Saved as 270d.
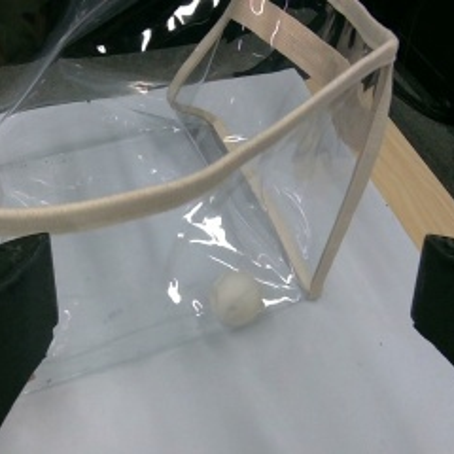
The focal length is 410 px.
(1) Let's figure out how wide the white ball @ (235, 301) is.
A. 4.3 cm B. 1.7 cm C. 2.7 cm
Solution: A.
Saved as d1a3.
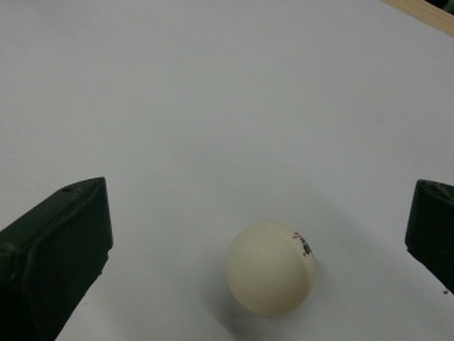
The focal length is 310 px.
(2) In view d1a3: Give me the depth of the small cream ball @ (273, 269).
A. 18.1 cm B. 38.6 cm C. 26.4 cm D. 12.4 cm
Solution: D.
